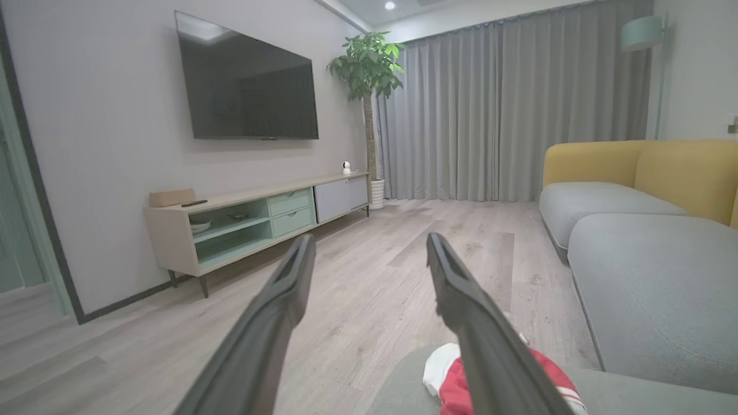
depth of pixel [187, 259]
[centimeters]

Estimated at 152.9 centimeters.

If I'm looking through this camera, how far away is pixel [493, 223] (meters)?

I'd say 2.541 meters.

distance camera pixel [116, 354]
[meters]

I'd estimate 1.138 meters.

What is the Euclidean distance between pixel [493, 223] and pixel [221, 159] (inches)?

It's about 90.2 inches.

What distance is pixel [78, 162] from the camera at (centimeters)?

Somewhere near 130.5 centimeters.

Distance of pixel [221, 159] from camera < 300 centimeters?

yes

